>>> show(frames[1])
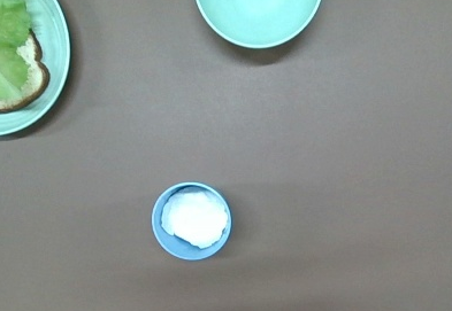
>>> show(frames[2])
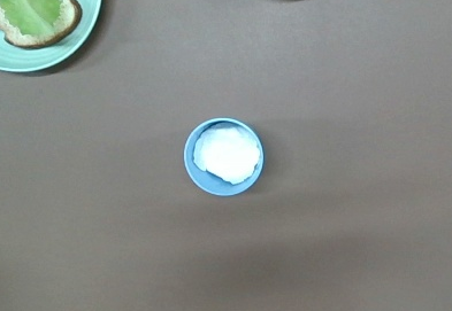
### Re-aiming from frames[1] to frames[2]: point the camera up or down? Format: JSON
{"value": "down"}

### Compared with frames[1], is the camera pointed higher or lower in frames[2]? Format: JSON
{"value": "lower"}

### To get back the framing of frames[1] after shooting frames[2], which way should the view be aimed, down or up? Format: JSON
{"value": "up"}

